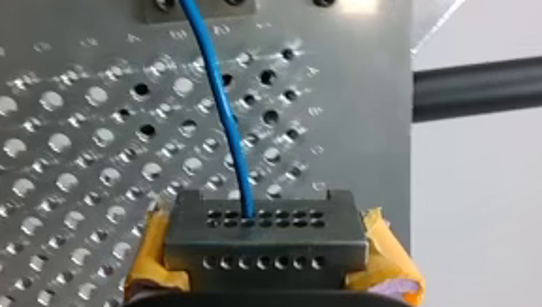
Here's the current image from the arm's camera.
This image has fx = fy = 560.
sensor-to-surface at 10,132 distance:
257 mm
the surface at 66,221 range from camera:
275 mm
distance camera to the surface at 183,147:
273 mm
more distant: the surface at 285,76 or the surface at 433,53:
the surface at 433,53
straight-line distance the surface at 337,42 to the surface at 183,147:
89 mm
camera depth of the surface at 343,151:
287 mm
